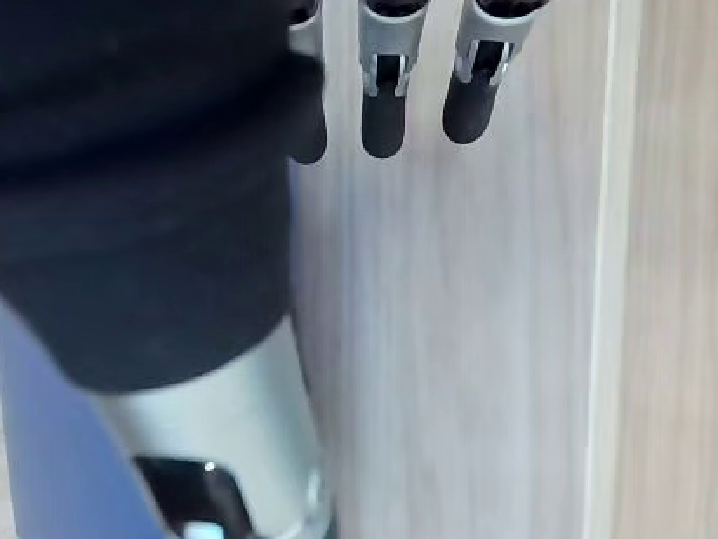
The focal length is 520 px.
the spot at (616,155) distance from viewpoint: 0.135 meters
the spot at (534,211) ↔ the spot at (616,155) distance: 0.023 meters
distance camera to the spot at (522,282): 0.149 meters
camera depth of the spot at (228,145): 0.051 meters
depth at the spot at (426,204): 0.167 meters
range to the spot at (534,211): 0.145 meters
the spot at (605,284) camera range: 0.137 meters
